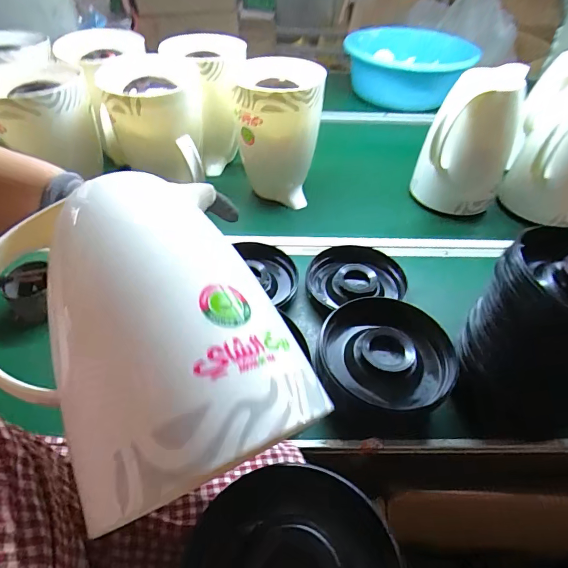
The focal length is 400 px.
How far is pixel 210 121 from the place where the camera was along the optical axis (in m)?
0.798

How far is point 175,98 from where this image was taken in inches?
25.21

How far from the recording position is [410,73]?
105.5 cm

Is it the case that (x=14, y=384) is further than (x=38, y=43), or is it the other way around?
(x=38, y=43)

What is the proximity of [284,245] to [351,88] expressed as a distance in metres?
0.652

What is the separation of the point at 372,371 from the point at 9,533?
0.355 metres

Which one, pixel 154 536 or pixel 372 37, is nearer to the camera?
pixel 154 536

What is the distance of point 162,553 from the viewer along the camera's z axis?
31.9 cm

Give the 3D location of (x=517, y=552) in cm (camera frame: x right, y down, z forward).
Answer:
(36.4, 41.9, 62.4)

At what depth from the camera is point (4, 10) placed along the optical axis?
3.203ft

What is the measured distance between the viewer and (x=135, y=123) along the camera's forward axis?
64.7cm

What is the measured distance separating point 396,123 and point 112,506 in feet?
3.777

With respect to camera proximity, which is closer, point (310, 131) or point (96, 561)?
point (96, 561)

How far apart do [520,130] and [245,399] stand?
2.856ft

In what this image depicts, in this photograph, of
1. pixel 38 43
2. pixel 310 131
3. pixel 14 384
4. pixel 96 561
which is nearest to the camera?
pixel 14 384

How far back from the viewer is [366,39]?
1.183 m

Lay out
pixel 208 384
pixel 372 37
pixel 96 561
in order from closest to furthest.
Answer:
pixel 208 384
pixel 96 561
pixel 372 37

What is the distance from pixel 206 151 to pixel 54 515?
2.480 ft

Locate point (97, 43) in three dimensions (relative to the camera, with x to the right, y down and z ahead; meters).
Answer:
(-0.364, -0.470, 0.781)

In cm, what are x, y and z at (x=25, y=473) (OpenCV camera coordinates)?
(-16.6, 12.1, 25.6)

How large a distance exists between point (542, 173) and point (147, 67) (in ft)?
2.481

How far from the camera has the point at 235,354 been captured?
8.71 inches

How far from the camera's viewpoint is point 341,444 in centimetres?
46.7
